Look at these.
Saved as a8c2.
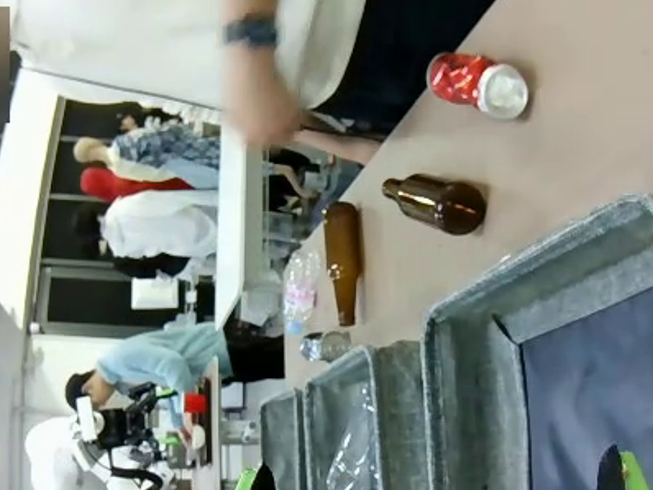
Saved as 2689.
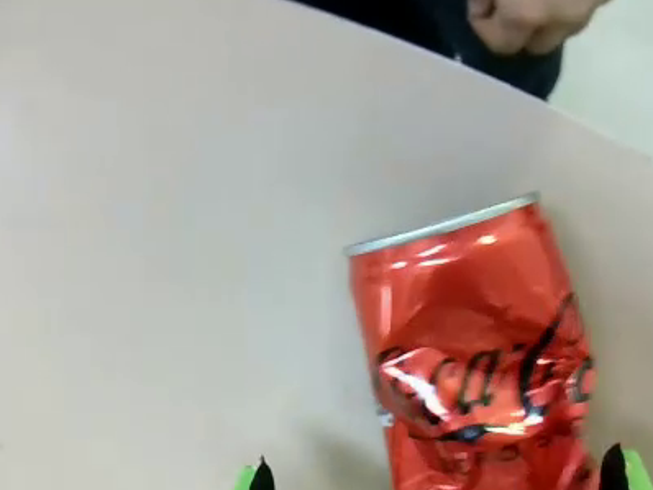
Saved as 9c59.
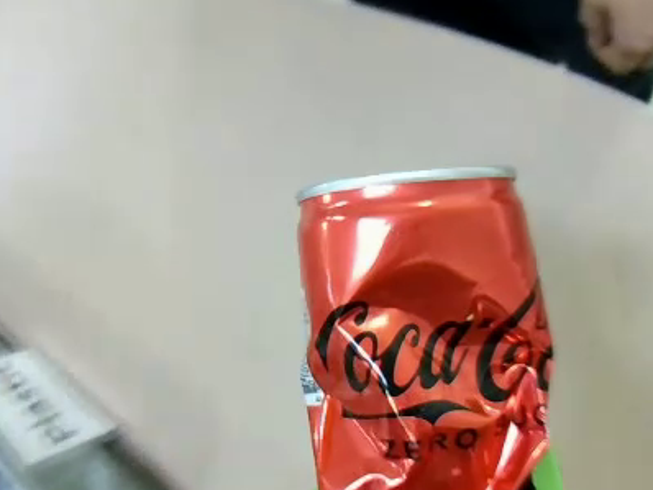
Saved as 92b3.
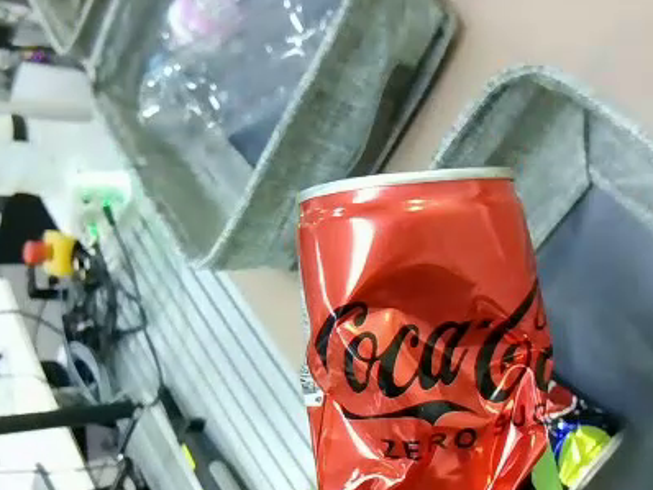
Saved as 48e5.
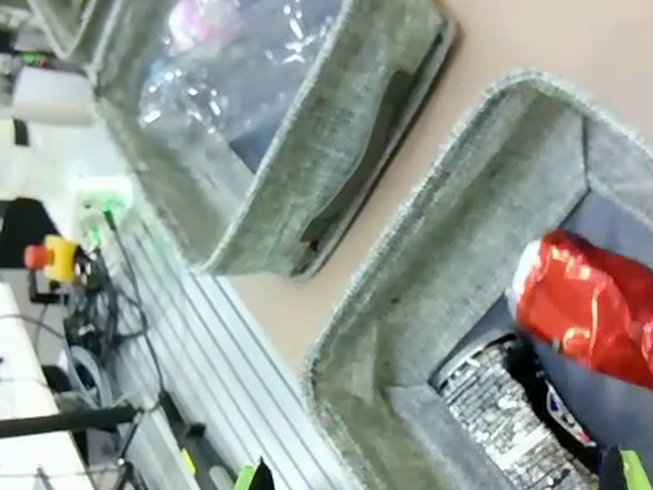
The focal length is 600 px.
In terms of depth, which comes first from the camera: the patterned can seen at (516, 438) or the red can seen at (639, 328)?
the red can
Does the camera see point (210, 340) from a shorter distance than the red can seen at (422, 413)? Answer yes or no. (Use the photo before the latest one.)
no
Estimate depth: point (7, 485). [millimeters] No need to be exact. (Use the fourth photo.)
989 millimetres
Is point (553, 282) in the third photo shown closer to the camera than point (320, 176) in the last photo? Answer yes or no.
yes
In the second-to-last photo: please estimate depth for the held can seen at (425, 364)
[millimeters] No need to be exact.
100 millimetres
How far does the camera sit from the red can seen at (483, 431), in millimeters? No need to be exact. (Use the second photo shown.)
124 millimetres
